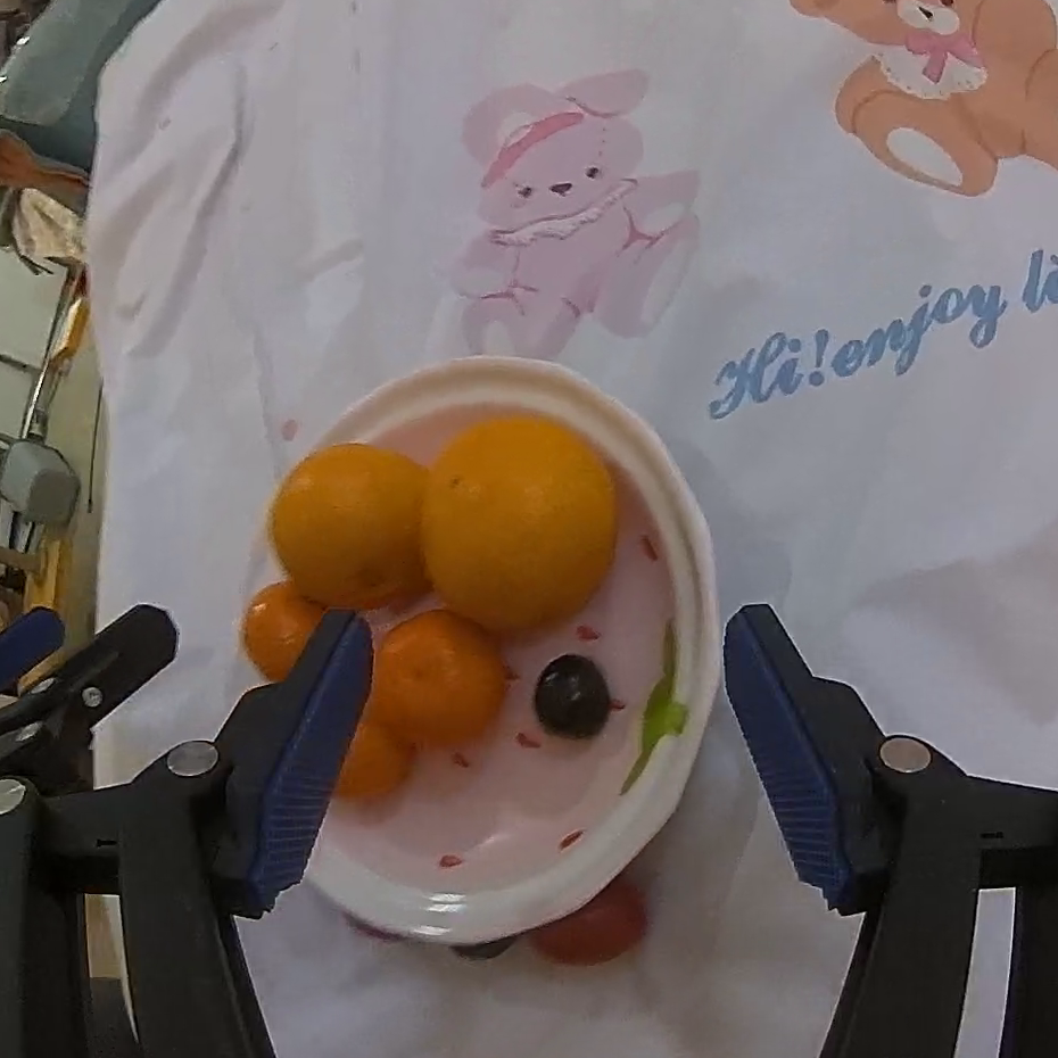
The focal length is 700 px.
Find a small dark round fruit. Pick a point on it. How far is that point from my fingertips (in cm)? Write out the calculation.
Where the fingertips would meet: pixel (554, 636), depth ≈ 12.9 cm
Small dark round fruit: pixel (572, 699), depth ≈ 20.0 cm
Ahead = object depth - fingertip depth = 20.0 - 12.9 = 7.1 cm
Right of the fingertips ≈ 0.6 cm
Down from the fingertips ≈ 4.0 cm
Distance = sqrt(ahead^2 + right^2 + down^2) = sqrt(7.1^2 + 0.6^2 + 4.0^2) = 8.2 cm
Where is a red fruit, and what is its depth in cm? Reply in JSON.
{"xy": [604, 930], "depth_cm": 16.2}
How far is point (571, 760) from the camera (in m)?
0.203
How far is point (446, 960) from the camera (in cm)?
19.3
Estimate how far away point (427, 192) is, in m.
0.310
